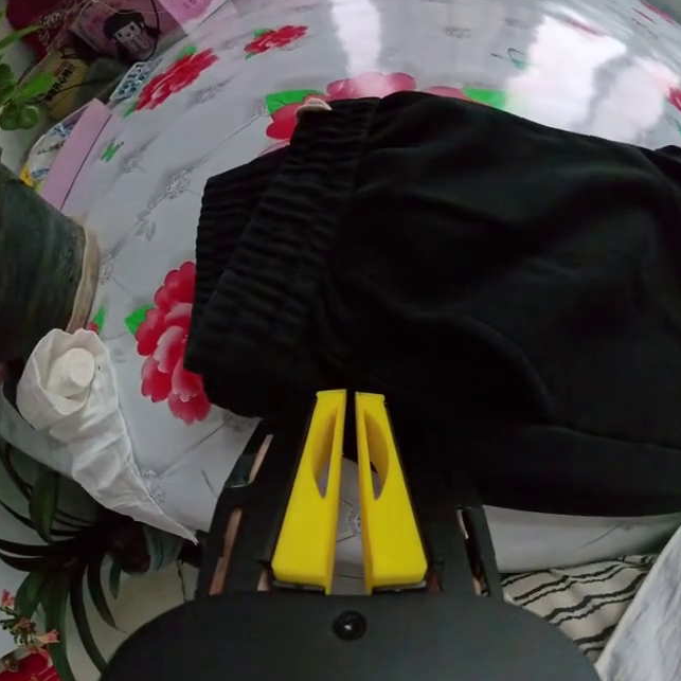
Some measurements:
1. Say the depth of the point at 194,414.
17.5 centimetres.
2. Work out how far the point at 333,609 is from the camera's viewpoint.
4.0 centimetres.
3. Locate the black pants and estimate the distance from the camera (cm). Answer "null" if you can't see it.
533,301, 11.8 centimetres
